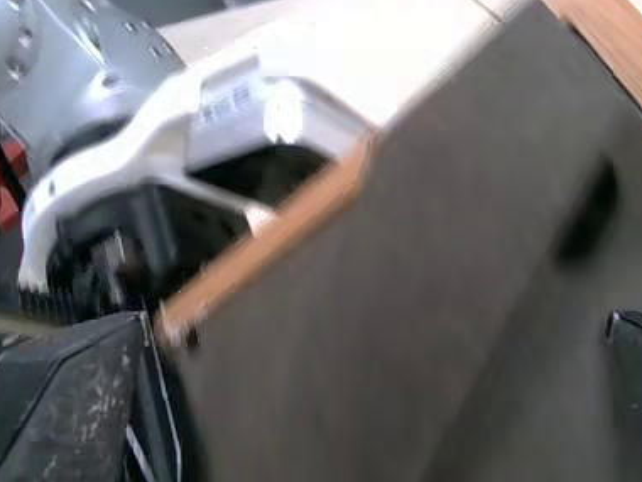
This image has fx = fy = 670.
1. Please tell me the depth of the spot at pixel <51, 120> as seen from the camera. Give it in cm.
21.9 centimeters.
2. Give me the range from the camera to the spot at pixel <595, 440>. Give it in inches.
3.9 inches.
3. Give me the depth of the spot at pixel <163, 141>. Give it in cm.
17.6 centimeters.
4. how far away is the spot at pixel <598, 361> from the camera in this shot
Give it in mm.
99 millimeters.
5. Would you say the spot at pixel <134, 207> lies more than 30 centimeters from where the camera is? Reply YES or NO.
NO.
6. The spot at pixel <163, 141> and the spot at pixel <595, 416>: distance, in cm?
12.5 centimeters.
